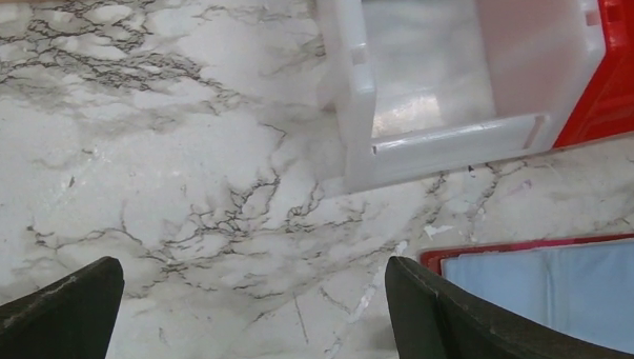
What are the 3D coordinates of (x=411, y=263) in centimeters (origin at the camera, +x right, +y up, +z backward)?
(2.8, -2.5, -13.7)

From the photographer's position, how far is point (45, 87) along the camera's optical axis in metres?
0.252

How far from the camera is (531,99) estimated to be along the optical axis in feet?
0.855

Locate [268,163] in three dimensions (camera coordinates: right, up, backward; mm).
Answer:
(-29, 9, -272)

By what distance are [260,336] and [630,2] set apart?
0.314m

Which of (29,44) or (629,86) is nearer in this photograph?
(29,44)

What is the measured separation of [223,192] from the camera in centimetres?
26.7

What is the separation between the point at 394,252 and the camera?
0.928 feet

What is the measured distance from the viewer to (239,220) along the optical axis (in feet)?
0.877

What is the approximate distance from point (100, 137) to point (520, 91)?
241 mm

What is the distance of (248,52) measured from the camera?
27.4cm

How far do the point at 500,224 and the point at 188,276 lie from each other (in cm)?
19.6

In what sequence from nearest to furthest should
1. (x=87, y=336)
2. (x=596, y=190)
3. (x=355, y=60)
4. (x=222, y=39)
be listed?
(x=87, y=336)
(x=355, y=60)
(x=222, y=39)
(x=596, y=190)

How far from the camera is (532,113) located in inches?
10.23

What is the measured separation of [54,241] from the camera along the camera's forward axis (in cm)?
24.8

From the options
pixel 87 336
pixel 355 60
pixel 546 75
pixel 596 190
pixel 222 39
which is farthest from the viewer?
pixel 596 190

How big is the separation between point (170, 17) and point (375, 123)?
0.137 metres

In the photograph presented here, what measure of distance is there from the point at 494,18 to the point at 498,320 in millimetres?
235

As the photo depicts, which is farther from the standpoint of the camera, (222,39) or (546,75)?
(222,39)

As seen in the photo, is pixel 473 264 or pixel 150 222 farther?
pixel 473 264

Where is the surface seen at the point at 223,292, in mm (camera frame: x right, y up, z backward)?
(-56, -67, -264)

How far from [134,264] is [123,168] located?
56 millimetres

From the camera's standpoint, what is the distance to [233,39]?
27.3 centimetres
